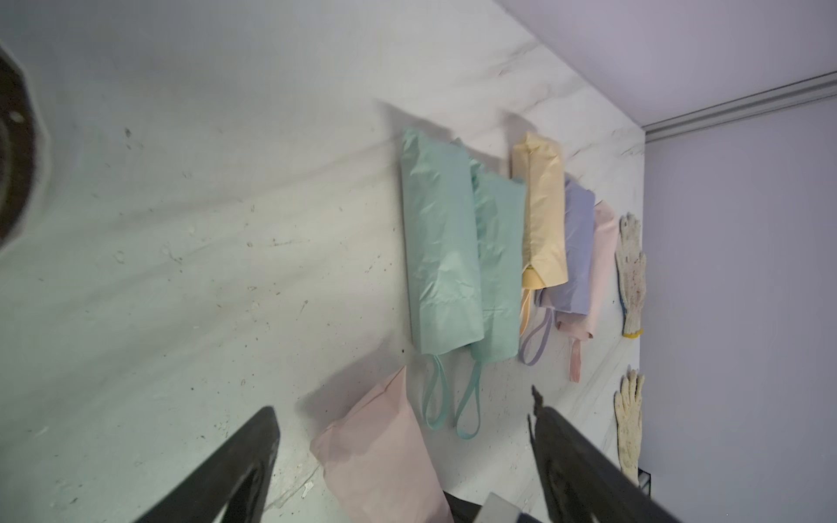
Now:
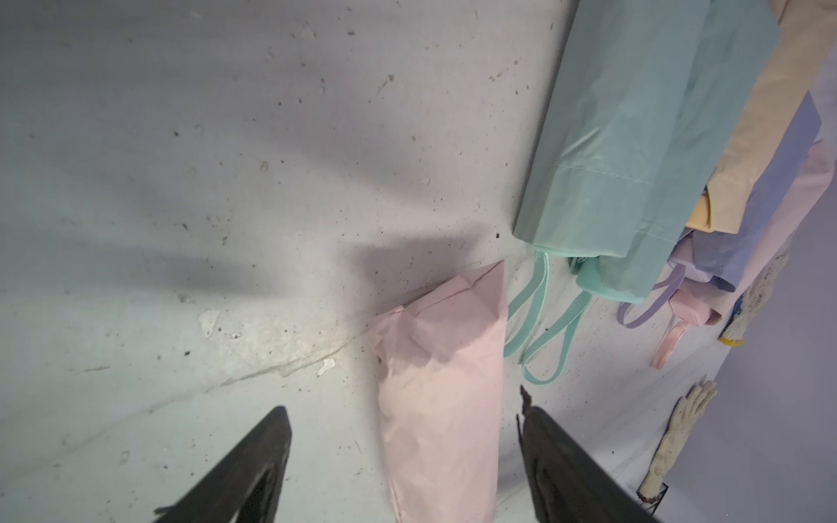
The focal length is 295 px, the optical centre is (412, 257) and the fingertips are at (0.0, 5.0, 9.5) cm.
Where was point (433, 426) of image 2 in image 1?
[370, 498]
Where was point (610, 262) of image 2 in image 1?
[477, 343]
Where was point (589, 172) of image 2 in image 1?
[437, 304]
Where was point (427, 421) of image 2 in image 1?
[364, 496]
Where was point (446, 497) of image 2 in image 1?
out of view
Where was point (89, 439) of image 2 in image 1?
out of view
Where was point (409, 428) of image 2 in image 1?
[354, 504]
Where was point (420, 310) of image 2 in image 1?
[344, 422]
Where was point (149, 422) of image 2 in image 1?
out of view
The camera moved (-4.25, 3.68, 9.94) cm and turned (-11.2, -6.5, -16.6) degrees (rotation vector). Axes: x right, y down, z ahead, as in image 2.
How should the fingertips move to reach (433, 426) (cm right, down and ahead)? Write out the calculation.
Match in image 1: (370, 498)
Lens distortion: small, but non-square pixels can throw off triangulation
Depth ≈ 13.0 cm
Right of the camera ≈ 0.9 cm
Down from the camera ≈ 7.0 cm
Offset = (right, down, depth) − fingertips = (0.9, 7.0, 13.0) − (0.0, 5.0, 9.5) = (0.9, 2.0, 3.5) cm
Would closing now pinch that exact spot? no
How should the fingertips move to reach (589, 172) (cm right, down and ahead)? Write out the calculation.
Match in image 1: (437, 304)
Lens distortion: small
Without the rotation = (437, 304) rotated by (11.2, 6.5, 16.6) degrees = (464, 257)
Parallax in x = 464 − 589 = -125 px
Pixels from centre = 464 − 412 = 52 px
Depth = (focal length × move right − pixels from centre × move ahead) ÷ parallax = (295 × (-4.25) − 52 × 9.94) ÷ (-125) = (-1253.75 − 516.88) ÷ (-125) = -1770.63 ÷ (-125) = 14.2 cm
Right of the camera ≈ 8.6 cm
Down from the camera ≈ -3.9 cm
Offset = (right, down, depth) − fingertips = (8.6, -3.9, 14.2) − (0.0, 5.0, 9.5) = (8.6, -8.9, 4.7) cm
Would closing now pinch that exact spot? no
